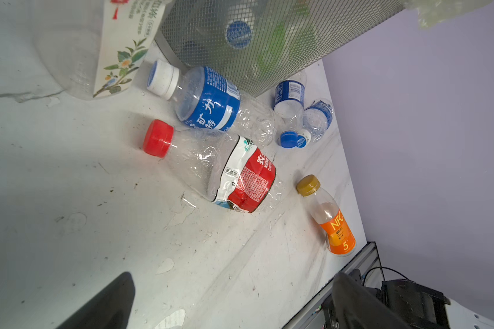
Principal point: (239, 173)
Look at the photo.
(1) From the gripper's fingertips, what is the position of the red label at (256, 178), in cm? Axes: x right, y down, z forward.
Solution: (2.6, -4.5, 13.4)
